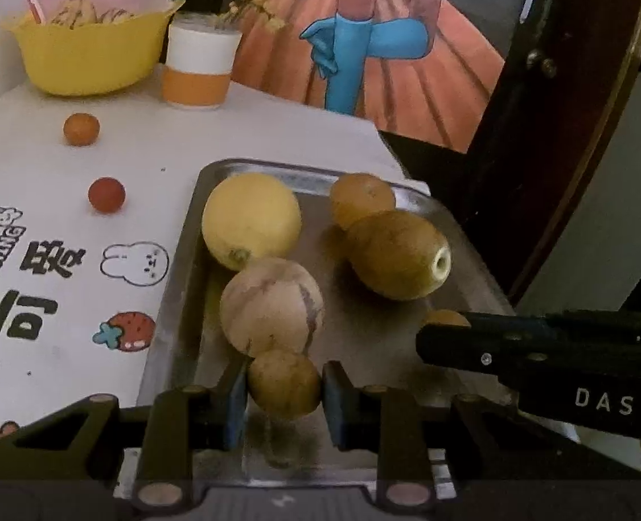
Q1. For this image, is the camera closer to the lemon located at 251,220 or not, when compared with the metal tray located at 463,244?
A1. Yes.

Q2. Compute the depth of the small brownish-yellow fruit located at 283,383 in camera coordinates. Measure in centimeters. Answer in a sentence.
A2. Relative to the camera, the small brownish-yellow fruit located at 283,383 sits at a depth of 13.2 centimeters.

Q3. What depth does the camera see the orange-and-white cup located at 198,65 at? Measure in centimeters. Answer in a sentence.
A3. The distance from the camera to the orange-and-white cup located at 198,65 is 40.4 centimeters.

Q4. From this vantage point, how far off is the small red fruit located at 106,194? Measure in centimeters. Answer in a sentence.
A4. The picture puts the small red fruit located at 106,194 at a depth of 24.1 centimeters.

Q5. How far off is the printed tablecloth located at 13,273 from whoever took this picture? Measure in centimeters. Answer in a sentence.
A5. The printed tablecloth located at 13,273 lies at roughly 18.3 centimeters from the camera.

